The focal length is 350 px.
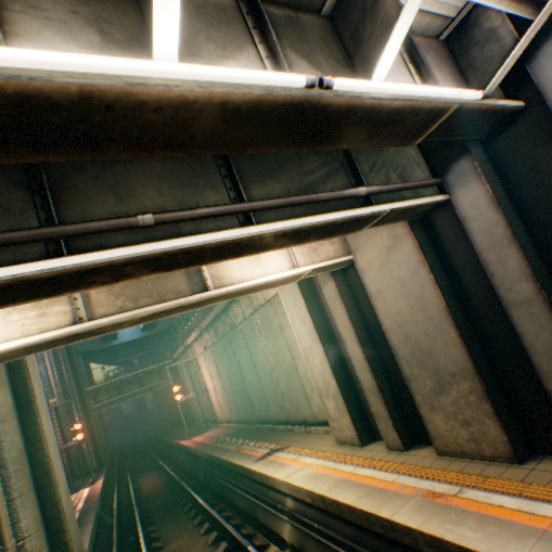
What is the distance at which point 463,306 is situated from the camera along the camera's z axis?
5629mm

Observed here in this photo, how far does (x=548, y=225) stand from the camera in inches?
171

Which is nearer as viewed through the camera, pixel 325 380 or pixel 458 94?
pixel 458 94

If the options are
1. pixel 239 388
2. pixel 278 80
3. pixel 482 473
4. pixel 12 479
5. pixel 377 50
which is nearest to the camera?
pixel 278 80

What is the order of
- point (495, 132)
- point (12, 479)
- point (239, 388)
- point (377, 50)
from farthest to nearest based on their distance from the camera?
point (239, 388) > point (12, 479) > point (495, 132) > point (377, 50)

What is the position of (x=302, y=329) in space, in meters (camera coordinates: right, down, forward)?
(0.76, 1.51, 9.66)

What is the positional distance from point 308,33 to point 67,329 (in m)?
4.54

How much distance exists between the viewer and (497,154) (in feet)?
15.5

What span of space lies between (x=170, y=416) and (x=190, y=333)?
24.8 meters

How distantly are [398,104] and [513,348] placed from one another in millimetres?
4087

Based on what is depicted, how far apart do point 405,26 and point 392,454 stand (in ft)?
24.4

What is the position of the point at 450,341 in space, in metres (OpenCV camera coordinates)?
(2.92, 1.09, 5.58)

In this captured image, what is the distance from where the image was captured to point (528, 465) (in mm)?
4827

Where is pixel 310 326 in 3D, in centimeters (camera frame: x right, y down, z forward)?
(96, 138, 924)

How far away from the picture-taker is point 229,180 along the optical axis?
13.2 ft

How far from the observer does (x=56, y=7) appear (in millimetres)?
2282

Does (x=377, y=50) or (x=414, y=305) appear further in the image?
(x=414, y=305)

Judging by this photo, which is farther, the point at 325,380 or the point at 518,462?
the point at 325,380

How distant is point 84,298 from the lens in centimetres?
514

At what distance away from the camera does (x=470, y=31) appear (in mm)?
4027

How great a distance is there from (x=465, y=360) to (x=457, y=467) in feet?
6.17

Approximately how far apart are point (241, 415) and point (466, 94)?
737 inches

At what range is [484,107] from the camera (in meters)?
3.97
